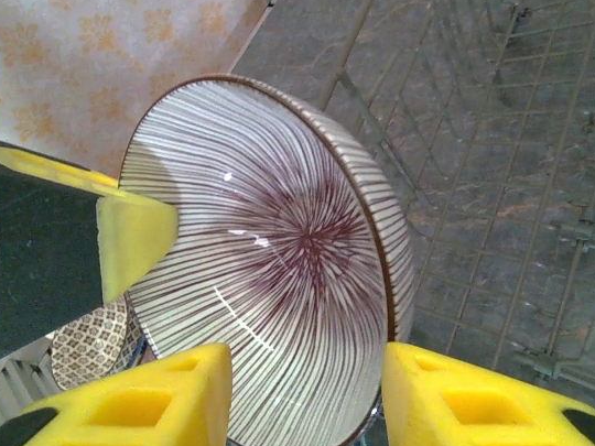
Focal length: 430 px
Determine whether the dish rack at (x=506, y=116) is positioned to the right of the gripper in the frame. Yes or no? -> Yes
Robot, how far forward along the tool axis is the striped bowl at (x=285, y=268) from your fingertips? A rough figure will do. Reply in plain English. -> Around 7cm to go.
Distance from the jaw tips to the dish rack at (x=506, y=116) along the approach axis? A rough figure will do. Reply in plain English. -> 34cm along the approach axis.
